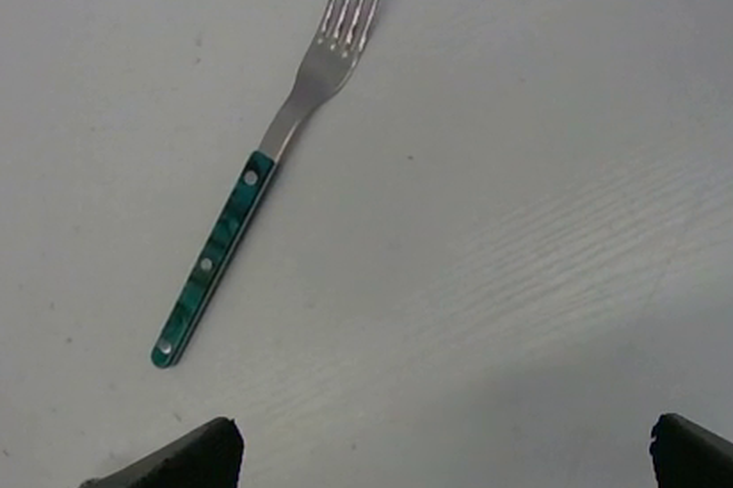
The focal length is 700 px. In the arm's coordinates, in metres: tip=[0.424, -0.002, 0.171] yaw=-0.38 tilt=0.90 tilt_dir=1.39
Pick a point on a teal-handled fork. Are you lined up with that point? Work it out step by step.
Teal-handled fork: pixel (330, 59)
Where the gripper would land, going straight down: (543, 373)
Offset right in the image ≈ -0.097 m
Offset up in the image ≈ 0.143 m
Image right, in the arm's axes = (cos(yaw), sin(yaw)) = (cos(-0.38), sin(-0.38)) = (0.929, -0.371)
Image up, in the arm's axes = (-sin(yaw), cos(yaw)) = (0.371, 0.929)
Move = offset right × image right + offset up × image up = -0.097 × (0.929, -0.371) + 0.143 × (0.371, 0.929) = (-0.037, 0.169) m
Goal = tip + move = (0.424, -0.002) + (-0.037, 0.169) = (0.387, 0.167) m
Length of the move = √((-0.037)² + 0.169²) = 0.173 m
Lined up (within 0.02 m)? 0.173 ≥ 0.02, so no
